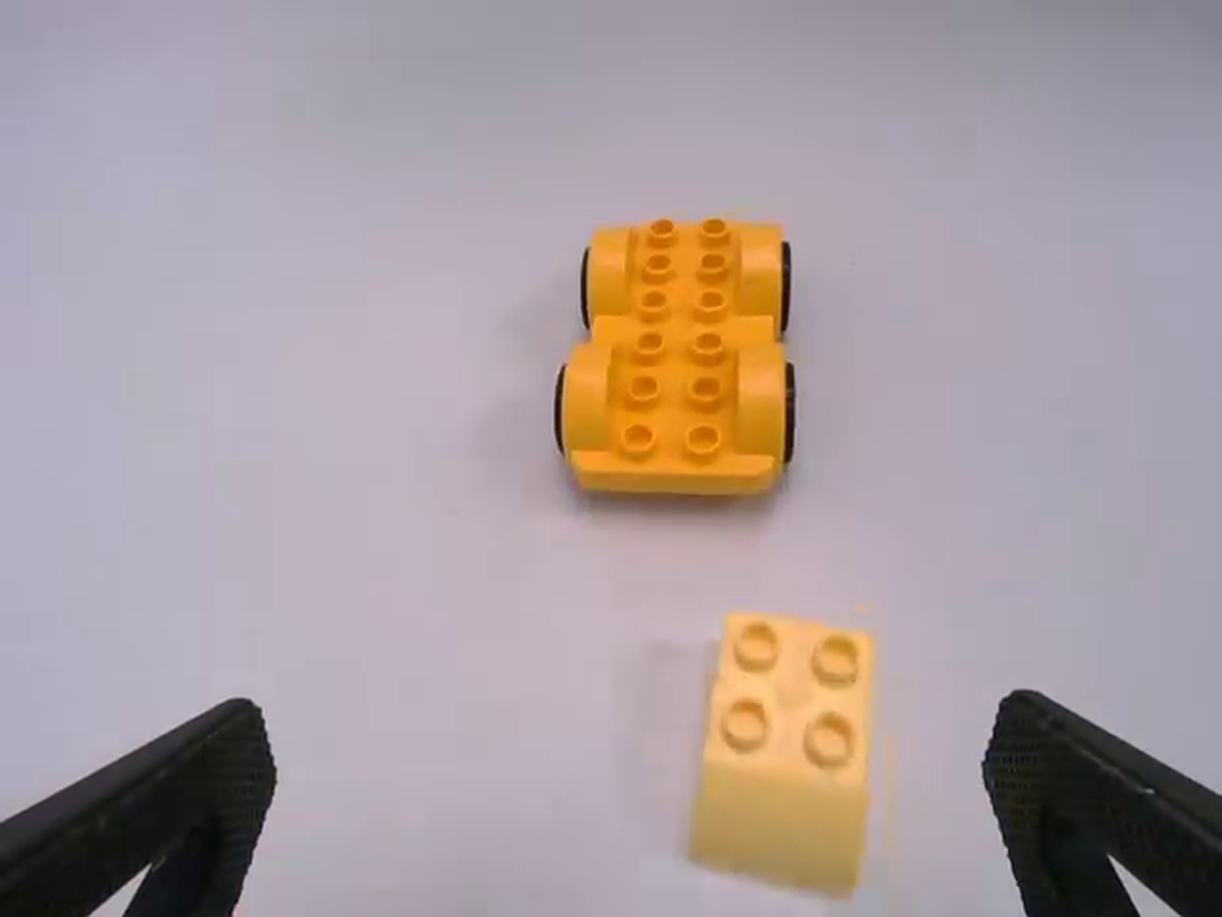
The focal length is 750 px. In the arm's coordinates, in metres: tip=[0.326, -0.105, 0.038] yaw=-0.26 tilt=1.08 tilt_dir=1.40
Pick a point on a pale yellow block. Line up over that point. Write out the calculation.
Pale yellow block: at (785, 767)
Spot straight below the gripper: (686, 826)
Error right in the image: about 0.021 m
Error up in the image: about 0.008 m
Image right, in the arm's axes = (cos(yaw), sin(yaw)) = (cos(-0.26), sin(-0.26)) = (0.966, -0.257)
Image up, in the arm's axes = (-sin(yaw), cos(yaw)) = (0.257, 0.966)
Move = error right * image right + error up * image up = 0.021 * (0.966, -0.257) + 0.008 * (0.257, 0.966) = (0.022, 0.002) m
New position = tip + move = (0.326, -0.105) + (0.022, 0.002) = (0.348, -0.103) m
Distance to move = sqrt(0.022^2 + 0.002^2) = 0.022 m
Lined up to begin with (within 0.02 m)? 0.022 >= 0.02, so no
